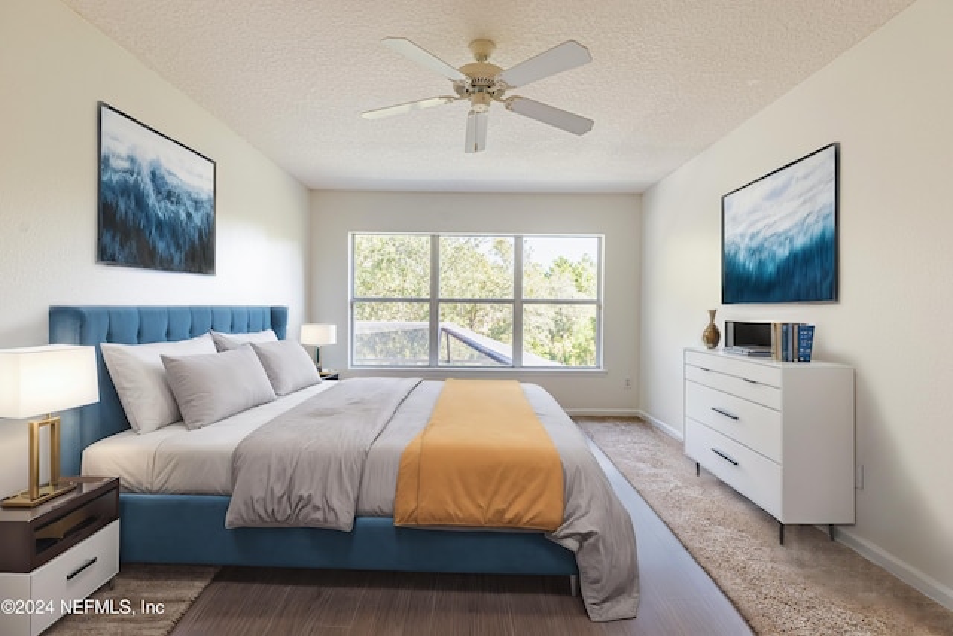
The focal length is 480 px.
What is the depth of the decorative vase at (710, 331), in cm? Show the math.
Edge pixels: (711, 309), (711, 348)
Actual span ~ 29.1 cm
Apparent span = 348 - 309 = 39 px
Distance = focal length * actual span / apparent span = 480 * 29.1 / 39 = 358.2 cm
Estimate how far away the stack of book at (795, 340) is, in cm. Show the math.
Edge pixels: (771, 342), (813, 342)
Actual span ~ 22.4 cm
Apparent span = 813 - 771 = 42 px
Distance = focal length * actual span / apparent span = 480 * 22.4 / 42 = 256.0 cm
